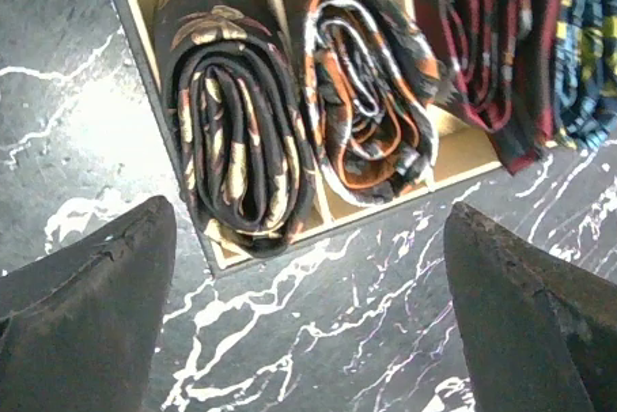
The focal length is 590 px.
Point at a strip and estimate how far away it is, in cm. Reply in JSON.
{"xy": [364, 61], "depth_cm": 25.7}
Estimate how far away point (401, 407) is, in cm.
45.9
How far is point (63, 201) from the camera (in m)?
0.30
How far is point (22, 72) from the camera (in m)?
0.27
